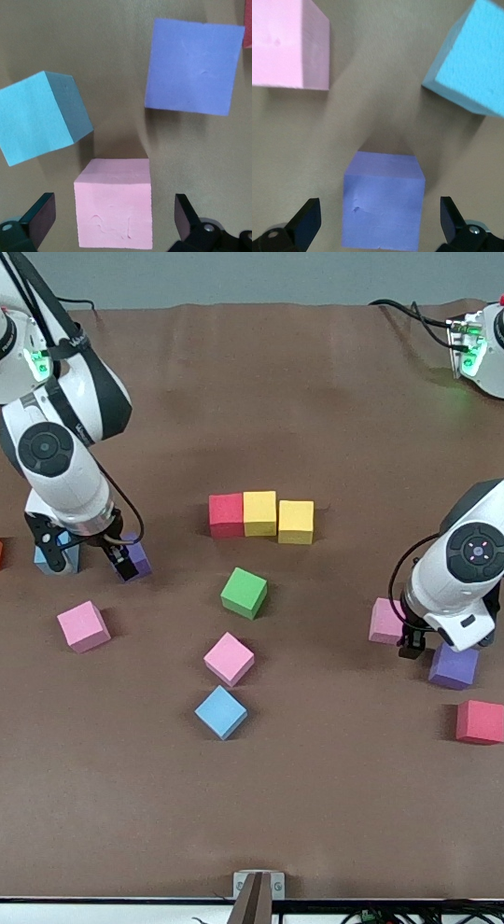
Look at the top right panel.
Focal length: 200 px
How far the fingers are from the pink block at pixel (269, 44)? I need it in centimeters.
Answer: 13.8 centimeters
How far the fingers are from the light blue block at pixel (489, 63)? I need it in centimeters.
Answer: 12.9 centimeters
